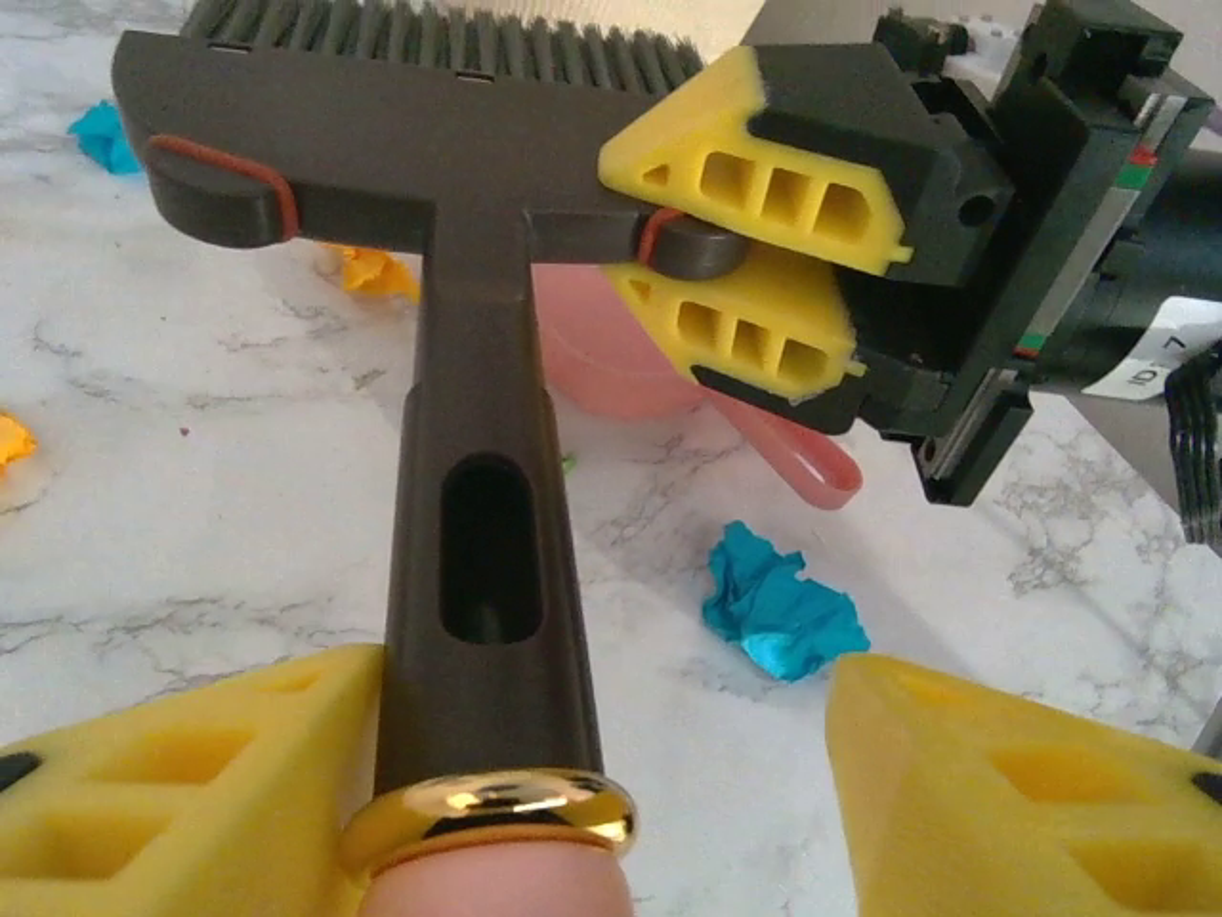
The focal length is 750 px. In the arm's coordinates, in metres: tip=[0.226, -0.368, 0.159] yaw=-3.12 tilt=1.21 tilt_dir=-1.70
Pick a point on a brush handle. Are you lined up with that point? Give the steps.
Brush handle: at (480, 497)
Spot straight below the gripper: (414, 870)
Gap right in the picture ≈ -0.023 m, ignoring height (the point only appears right of the landing spot because of the viewpoint)
Gap up in the picture ≈ 0.019 m
Picture right, in the arm's axes = (cos(yaw), sin(yaw)) = (cos(-3.12), sin(-3.12)) = (-1.000, -0.022)
Picture up, in the arm's axes = (-sin(yaw), cos(yaw)) = (0.022, -1.000)
Move = gap right × picture right + gap up × picture up = -0.023 × (-1.000, -0.022) + 0.019 × (0.022, -1.000) = (0.023, -0.018) m
Target = tip + move = (0.226, -0.368) + (0.023, -0.018) = (0.249, -0.386) m
Length of the move = √(0.023² + (-0.018)²) = 0.029 m
Lined up (within 0.02 m)? 0.029 ≥ 0.02, so no
